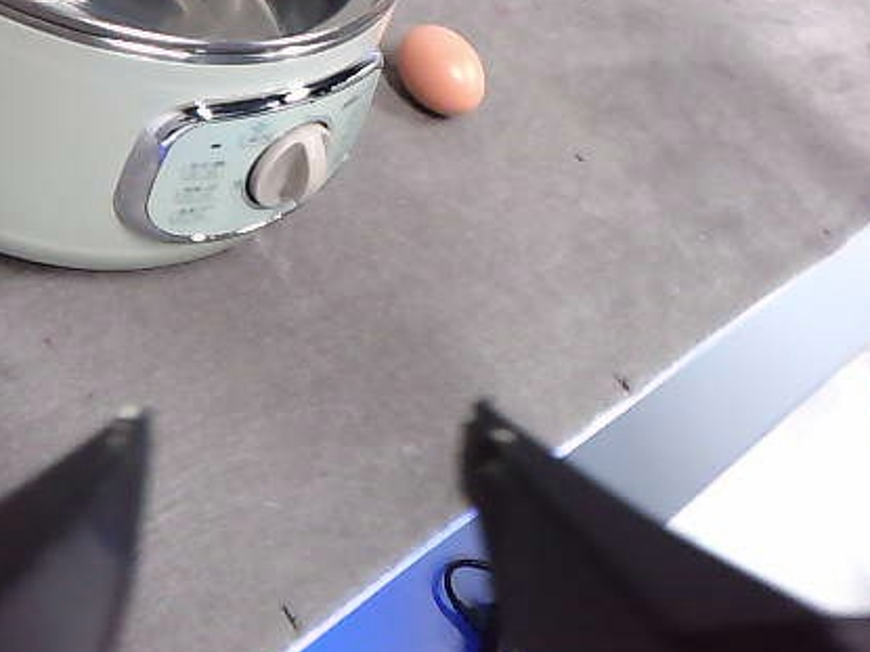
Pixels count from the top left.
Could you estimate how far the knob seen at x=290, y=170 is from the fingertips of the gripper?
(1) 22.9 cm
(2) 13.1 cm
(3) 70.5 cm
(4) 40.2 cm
(1) 22.9 cm
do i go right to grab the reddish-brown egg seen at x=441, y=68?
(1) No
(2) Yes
(2) Yes
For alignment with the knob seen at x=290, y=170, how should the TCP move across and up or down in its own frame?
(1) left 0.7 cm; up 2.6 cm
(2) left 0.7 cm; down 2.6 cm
(2) left 0.7 cm; down 2.6 cm
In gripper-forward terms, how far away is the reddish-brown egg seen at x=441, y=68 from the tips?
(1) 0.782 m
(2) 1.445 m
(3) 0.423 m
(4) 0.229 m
(3) 0.423 m
